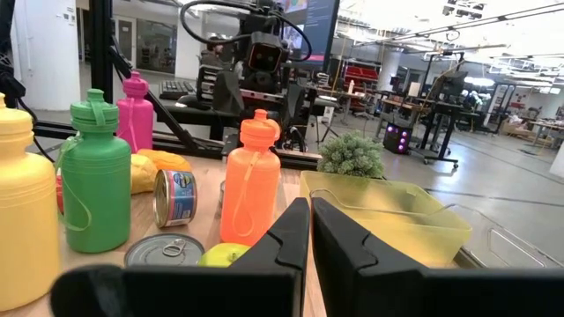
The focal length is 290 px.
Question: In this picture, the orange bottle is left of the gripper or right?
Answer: Aligning the TCP with the orange bottle requires a shift to the left.

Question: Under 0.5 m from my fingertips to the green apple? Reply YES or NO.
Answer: YES

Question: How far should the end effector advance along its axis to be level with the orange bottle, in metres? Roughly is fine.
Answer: The fingertips would draw level with the orange bottle after a forward move of 0.22 m.

